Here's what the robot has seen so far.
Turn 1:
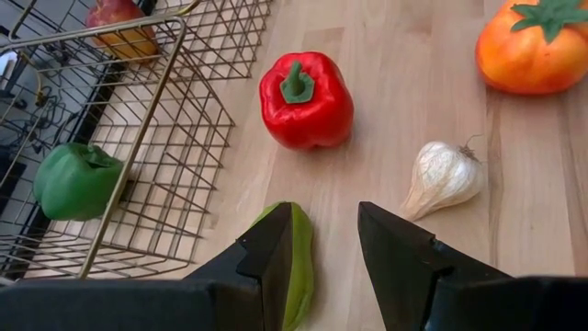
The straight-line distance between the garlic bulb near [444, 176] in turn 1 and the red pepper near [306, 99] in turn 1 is 114 mm.
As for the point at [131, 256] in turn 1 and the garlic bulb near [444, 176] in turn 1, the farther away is the point at [131, 256] in turn 1.
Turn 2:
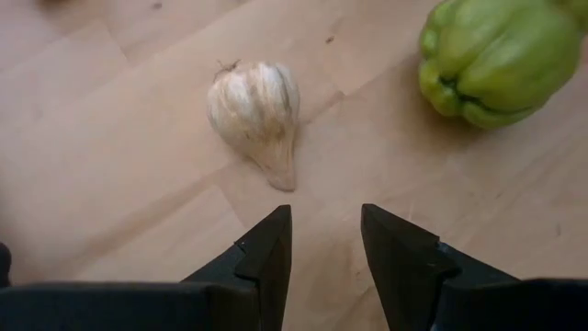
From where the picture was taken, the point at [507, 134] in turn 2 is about 173 mm away.
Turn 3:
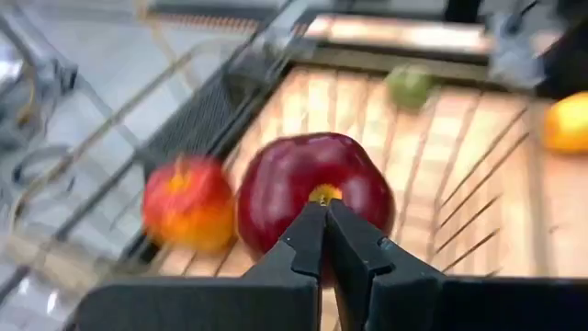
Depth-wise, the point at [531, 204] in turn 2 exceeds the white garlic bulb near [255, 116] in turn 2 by 27 mm.
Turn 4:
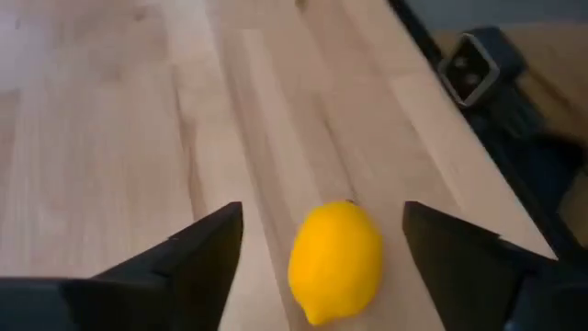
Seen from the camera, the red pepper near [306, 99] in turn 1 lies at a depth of 232 mm.
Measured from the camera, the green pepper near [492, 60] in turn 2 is 124 mm away.
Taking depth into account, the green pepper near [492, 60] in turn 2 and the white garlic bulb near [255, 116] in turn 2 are 104 mm apart.
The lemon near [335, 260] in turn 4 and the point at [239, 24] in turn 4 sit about 261 mm from each other.
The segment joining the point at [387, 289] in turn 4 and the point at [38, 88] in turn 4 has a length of 350 mm.
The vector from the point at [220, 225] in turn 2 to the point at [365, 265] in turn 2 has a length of 80 mm.
